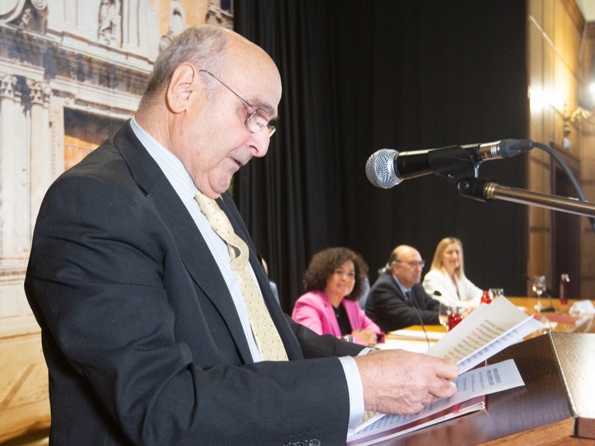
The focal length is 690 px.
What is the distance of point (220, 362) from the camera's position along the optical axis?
3.65 feet

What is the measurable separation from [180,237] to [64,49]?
3498 mm

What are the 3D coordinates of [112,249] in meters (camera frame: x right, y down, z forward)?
(-0.27, 0.04, 1.00)

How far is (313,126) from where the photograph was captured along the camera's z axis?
6.99m

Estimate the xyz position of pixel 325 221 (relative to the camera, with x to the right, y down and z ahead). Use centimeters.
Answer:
(29, -1, 717)

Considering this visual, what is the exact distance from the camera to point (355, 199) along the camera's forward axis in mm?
7514

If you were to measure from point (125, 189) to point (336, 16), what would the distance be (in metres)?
6.98

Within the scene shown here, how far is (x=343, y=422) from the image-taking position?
3.22ft

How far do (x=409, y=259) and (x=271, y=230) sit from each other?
5.05ft

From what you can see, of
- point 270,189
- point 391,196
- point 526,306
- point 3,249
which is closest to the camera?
point 3,249

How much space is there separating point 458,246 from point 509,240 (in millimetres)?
1284

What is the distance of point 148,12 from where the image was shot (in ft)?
16.1

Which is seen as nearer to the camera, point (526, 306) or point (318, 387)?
point (318, 387)

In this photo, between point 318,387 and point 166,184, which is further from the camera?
point 166,184

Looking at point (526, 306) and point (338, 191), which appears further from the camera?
point (338, 191)

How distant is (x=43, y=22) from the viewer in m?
4.09

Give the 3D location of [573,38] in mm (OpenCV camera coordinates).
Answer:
(3422, -2292, 8933)

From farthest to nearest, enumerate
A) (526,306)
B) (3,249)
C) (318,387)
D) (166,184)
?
(526,306) > (3,249) > (166,184) > (318,387)

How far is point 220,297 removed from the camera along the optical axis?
3.78 feet

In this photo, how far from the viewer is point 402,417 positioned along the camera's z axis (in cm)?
106

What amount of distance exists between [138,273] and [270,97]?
0.47 meters

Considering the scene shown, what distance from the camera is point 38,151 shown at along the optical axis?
4.08 m

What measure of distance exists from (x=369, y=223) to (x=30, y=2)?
4381mm
